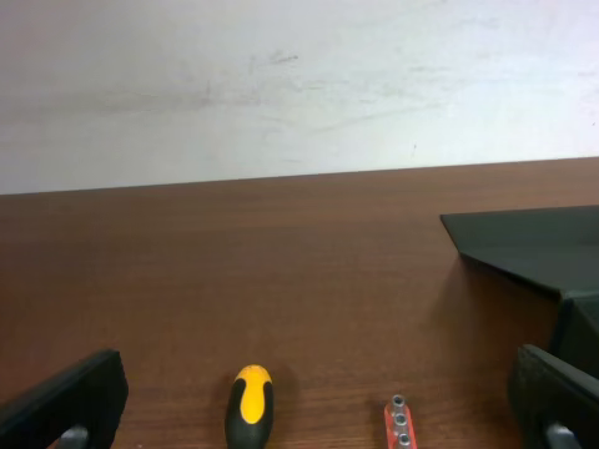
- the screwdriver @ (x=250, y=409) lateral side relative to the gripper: left
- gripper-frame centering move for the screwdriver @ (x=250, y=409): left 4.1 cm, down 13.6 cm
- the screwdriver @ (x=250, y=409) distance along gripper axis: 10.0 cm
